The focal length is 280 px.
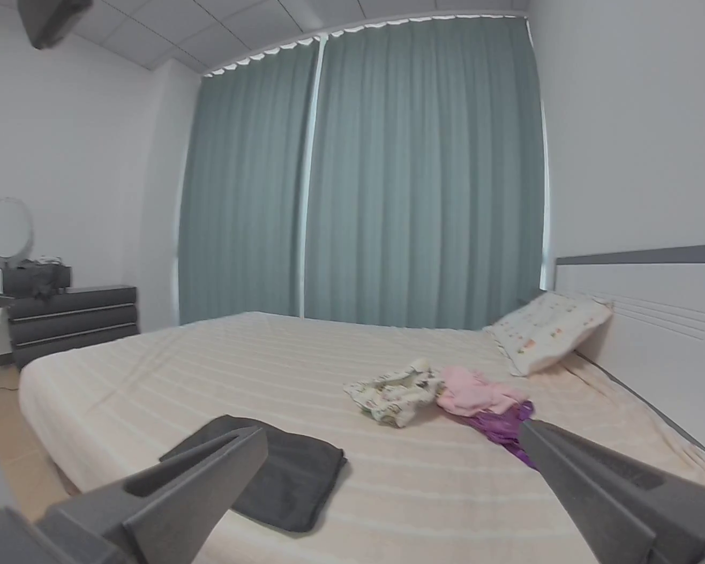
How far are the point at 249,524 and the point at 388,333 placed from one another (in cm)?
123.3

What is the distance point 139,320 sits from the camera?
2320 mm

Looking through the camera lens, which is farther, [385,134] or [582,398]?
[385,134]

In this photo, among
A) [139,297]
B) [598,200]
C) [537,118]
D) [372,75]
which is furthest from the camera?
[139,297]

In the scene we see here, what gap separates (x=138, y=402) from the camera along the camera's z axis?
61.1 cm

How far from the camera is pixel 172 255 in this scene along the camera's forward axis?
8.737 ft

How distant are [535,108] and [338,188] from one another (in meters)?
1.575

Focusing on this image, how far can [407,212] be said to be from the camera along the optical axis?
1899 millimetres

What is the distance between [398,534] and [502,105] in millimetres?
2309

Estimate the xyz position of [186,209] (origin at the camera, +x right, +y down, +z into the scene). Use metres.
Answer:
(-1.737, -0.754, 2.649)

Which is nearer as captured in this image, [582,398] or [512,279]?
[582,398]

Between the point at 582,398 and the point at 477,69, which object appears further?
the point at 477,69

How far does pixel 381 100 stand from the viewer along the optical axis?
1.919 meters

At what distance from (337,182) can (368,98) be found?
721mm

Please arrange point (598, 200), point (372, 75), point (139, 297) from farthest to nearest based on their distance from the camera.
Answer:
point (139, 297), point (372, 75), point (598, 200)

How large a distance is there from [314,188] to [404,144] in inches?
30.08

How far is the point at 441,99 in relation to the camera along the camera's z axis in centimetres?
176.2

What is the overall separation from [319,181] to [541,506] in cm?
222.6

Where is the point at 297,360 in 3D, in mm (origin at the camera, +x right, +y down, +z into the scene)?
(-214, 297, 1039)

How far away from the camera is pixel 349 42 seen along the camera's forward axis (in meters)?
1.983

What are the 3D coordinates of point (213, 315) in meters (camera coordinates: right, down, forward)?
(-1.356, 0.318, 2.569)

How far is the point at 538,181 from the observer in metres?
1.573

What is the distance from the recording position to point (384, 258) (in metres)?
1.977
